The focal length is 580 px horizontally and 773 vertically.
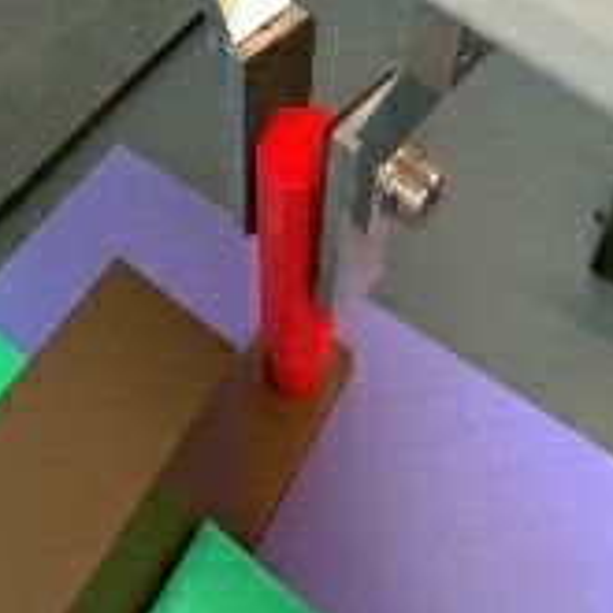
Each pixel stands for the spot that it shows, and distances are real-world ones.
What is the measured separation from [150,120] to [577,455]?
272 mm

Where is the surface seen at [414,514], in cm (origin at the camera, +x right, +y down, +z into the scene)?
(3.2, 4.7, 17.5)

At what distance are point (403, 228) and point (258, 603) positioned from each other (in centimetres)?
22.6

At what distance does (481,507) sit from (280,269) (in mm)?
85

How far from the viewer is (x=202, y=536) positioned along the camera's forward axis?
0.365ft

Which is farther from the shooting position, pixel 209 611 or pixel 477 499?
pixel 477 499

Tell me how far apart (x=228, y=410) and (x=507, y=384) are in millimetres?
187

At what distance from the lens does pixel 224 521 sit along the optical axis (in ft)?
0.43

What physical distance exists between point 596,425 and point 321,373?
141 millimetres

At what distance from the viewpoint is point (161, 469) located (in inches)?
3.70

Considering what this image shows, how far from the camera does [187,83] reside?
0.37m

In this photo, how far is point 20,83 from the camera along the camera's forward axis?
0.32m

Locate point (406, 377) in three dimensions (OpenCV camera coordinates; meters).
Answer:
(0.034, 0.018, 0.199)

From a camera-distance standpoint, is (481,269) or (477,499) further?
(481,269)

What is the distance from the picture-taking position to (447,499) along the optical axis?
0.582 ft

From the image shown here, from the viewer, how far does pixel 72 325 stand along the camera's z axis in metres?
0.11

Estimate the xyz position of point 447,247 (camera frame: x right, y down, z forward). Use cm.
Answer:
(7.2, -2.3, 30.6)

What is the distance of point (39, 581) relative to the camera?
83 millimetres

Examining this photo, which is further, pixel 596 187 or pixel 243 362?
pixel 596 187

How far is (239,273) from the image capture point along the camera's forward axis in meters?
0.22

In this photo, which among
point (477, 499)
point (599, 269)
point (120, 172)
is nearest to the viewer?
point (477, 499)

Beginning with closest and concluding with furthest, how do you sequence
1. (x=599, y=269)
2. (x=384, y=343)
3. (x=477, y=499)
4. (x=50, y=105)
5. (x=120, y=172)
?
(x=477, y=499), (x=384, y=343), (x=120, y=172), (x=599, y=269), (x=50, y=105)
